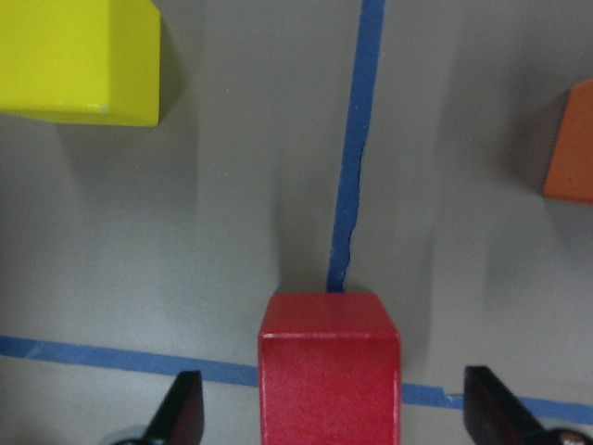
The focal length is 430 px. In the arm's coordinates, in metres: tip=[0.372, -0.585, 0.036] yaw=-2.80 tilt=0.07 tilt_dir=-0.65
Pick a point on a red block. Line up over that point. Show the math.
Red block: pixel (330, 365)
Spot straight below the gripper: (330, 377)
Error right in the image ≈ 0.000 m
Error up in the image ≈ 0.009 m
Image right, in the arm's axes = (cos(yaw), sin(yaw)) = (cos(-2.80), sin(-2.80)) = (-0.942, -0.335)
Image up, in the arm's axes = (-sin(yaw), cos(yaw)) = (0.335, -0.942)
Move = error right × image right + error up × image up = 0.000 × (-0.942, -0.335) + 0.009 × (0.335, -0.942) = (0.003, -0.008) m
New position = tip + move = (0.372, -0.585) + (0.003, -0.008) = (0.375, -0.593) m
Length of the move = √(0.003² + (-0.008)²) = 0.009 m
Lined up to begin with (within 0.02 m)? 0.009 < 0.02, so yes
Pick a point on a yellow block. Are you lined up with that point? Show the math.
Yellow block: pixel (81, 59)
Spot straight below the gripper: (330, 377)
Error right in the image ≈ -0.079 m
Error up in the image ≈ 0.113 m
Image right, in the arm's axes = (cos(yaw), sin(yaw)) = (cos(-2.80), sin(-2.80)) = (-0.942, -0.335)
Image up, in the arm's axes = (-sin(yaw), cos(yaw)) = (0.335, -0.942)
Move = error right × image right + error up × image up = -0.079 × (-0.942, -0.335) + 0.113 × (0.335, -0.942) = (0.112, -0.080) m
New position = tip + move = (0.372, -0.585) + (0.112, -0.080) = (0.484, -0.665) m
Length of the move = √(0.112² + (-0.080)²) = 0.138 m
Lined up (within 0.02 m)? 0.138 ≥ 0.02, so no
